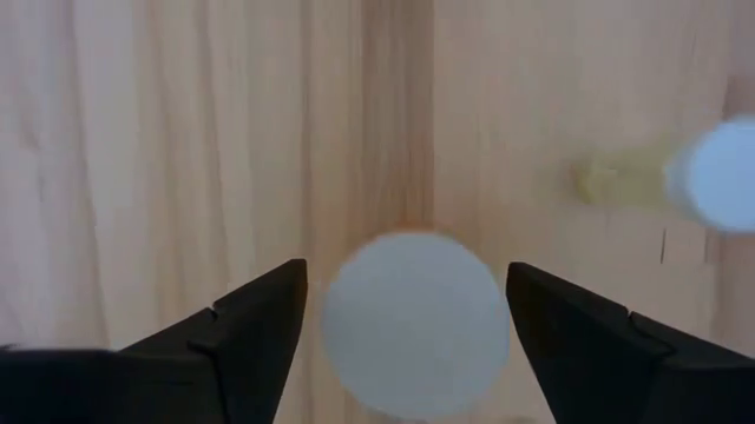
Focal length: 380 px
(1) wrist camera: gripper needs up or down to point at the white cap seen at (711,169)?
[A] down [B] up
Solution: B
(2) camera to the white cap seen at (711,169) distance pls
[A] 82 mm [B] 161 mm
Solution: A
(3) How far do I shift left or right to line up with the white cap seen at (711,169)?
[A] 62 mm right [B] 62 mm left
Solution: A
